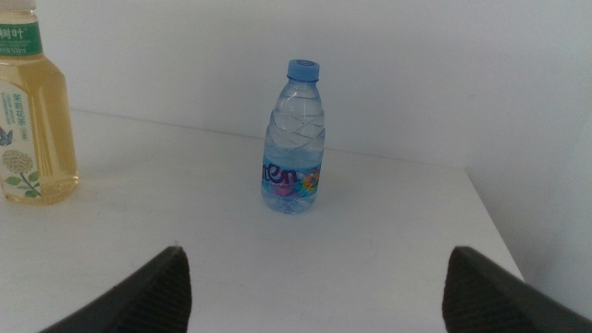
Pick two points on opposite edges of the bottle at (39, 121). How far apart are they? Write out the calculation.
Physical size ≈ 16.8 cm
Edges: (39, 30), (39, 203)
Size in the image = 203 − 30 = 173 px
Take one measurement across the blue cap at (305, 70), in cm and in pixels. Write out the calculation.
Physical size ≈ 3.0 cm
Edges: (288, 68), (318, 72)
Size in the image = √((318 − 288)² + (72 − 68)²) = 30 px
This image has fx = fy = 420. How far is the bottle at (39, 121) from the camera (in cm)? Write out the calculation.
Depth = focal length × physical size / size in the image = 420 × 16.8 / 173 = 40.8 cm
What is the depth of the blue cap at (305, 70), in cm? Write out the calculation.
Depth = focal length × physical size / size in the image = 420 × 3.0 / 30 = 42.0 cm
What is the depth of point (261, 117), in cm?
64.5
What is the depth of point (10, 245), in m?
0.367
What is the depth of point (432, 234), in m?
0.481
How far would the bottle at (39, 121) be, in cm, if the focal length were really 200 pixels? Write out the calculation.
Depth = focal length × physical size / size in the image = 200 × 16.8 / 173 = 19.4 cm
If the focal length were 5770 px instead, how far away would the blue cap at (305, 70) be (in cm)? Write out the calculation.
Depth = focal length × physical size / size in the image = 5770 × 3.0 / 30 = 577.0 cm
